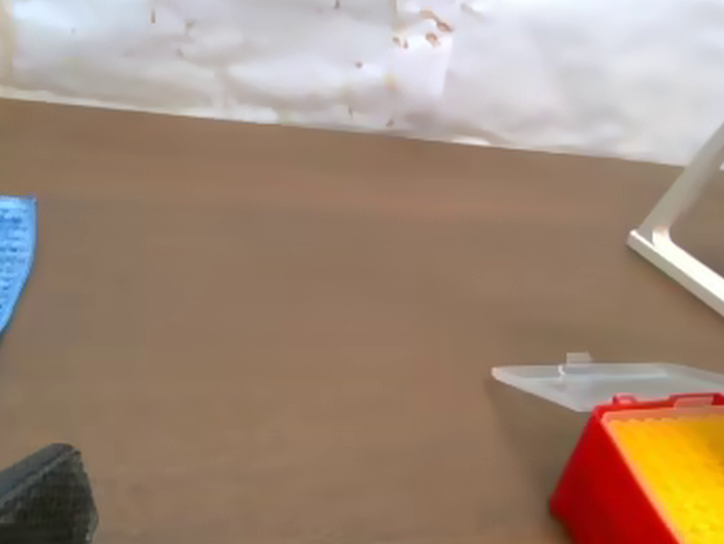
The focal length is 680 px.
The surface at x=563, y=3 and the surface at x=53, y=360: which of them is farther from the lens? Tell me briefly.
=> The farther one is the surface at x=563, y=3.
The surface at x=330, y=93 and the surface at x=353, y=517: which of them is farther from the lens? Tell me briefly.
=> The farther one is the surface at x=330, y=93.
The surface at x=61, y=440 and the surface at x=66, y=206: which of them is farther from the lens? Tell me briefly.
=> The farther one is the surface at x=66, y=206.
Find the real distance, not the image one, between the surface at x=66, y=206 and the surface at x=61, y=440. Round it. Tell me briefly.
=> Approximately 7 inches.
From the viewpoint of this shot, is the surface at x=548, y=530 under 6 inches away? Write 1 for yes and 0 for no.
=> 0
